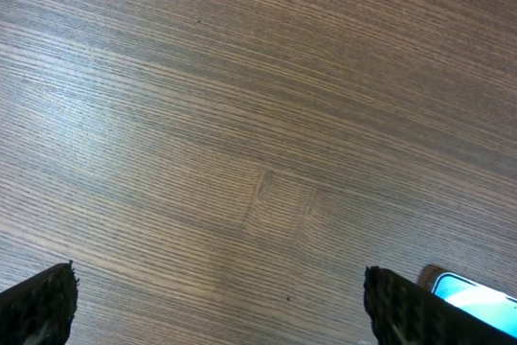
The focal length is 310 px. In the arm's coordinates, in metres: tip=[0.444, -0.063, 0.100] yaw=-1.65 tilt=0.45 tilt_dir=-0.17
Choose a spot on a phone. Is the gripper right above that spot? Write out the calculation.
Phone: pixel (504, 311)
Spot straight below the gripper: (217, 223)
Gap right in the picture ≈ 0.195 m
Gap up in the picture ≈ -0.059 m
Picture right, in the arm's axes = (cos(yaw), sin(yaw)) = (cos(-1.65), sin(-1.65)) = (-0.079, -0.997)
Picture up, in the arm's axes = (-sin(yaw), cos(yaw)) = (0.997, -0.079)
Move = gap right * picture right + gap up * picture up = 0.195 * (-0.079, -0.997) + (-0.059) * (0.997, -0.079) = (-0.074, -0.190) m
Goal = tip + move = (0.444, -0.063) + (-0.074, -0.190) = (0.370, -0.253) m
Distance to move = sqrt((-0.074)^2 + (-0.190)^2) = 0.204 m
Lined up (within 0.02 m)? 0.204 >= 0.02, so no
